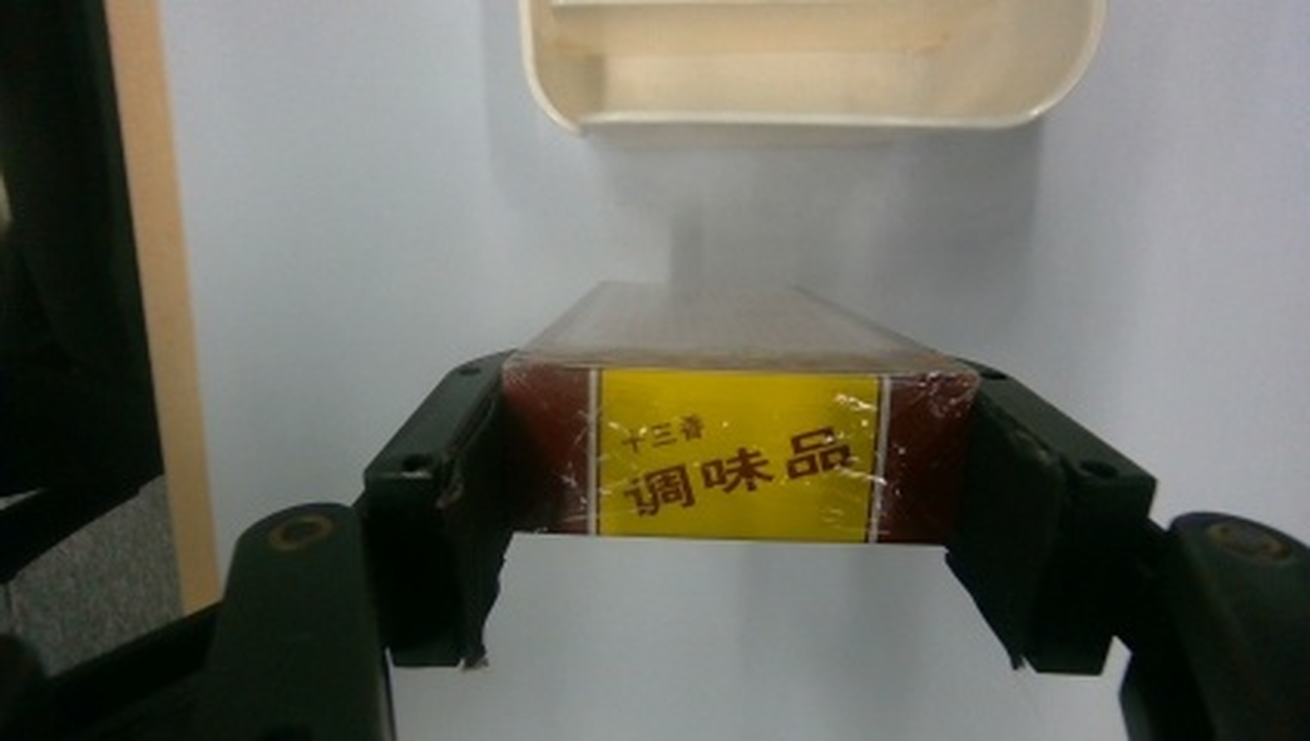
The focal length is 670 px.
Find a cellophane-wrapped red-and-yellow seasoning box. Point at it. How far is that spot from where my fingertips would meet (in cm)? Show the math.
Where the fingertips would meet: pixel (707, 409), depth ~ 11.2 cm
Cellophane-wrapped red-and-yellow seasoning box: pixel (724, 412), depth ~ 7.5 cm
Ahead = object depth - fingertip depth = 7.5 - 11.2 = -3.7 cm
Right of the fingertips ~ -0.1 cm
Down from the fingertips ~ -0.2 cm
Distance = sqrt(ahead**2 + right**2 + down**2) = sqrt((-3.7)**2 + (-0.1)**2 + (-0.2)**2) = 3.7 cm
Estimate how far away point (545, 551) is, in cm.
28.0
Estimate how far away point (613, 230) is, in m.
0.255
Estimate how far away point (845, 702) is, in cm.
29.0
